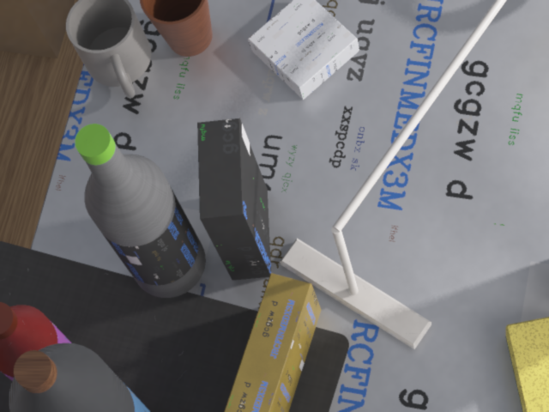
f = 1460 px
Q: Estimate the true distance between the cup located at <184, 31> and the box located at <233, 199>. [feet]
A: It's about 0.9 ft.
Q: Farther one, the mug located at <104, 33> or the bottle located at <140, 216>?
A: That would be the mug.
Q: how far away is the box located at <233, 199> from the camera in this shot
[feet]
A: Estimated at 4.3 ft.
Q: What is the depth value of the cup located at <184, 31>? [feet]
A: 4.9 ft or so.
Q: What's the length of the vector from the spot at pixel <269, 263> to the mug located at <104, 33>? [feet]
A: Around 1.1 ft.
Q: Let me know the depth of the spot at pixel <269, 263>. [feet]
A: Roughly 4.8 ft from the viewpoint.
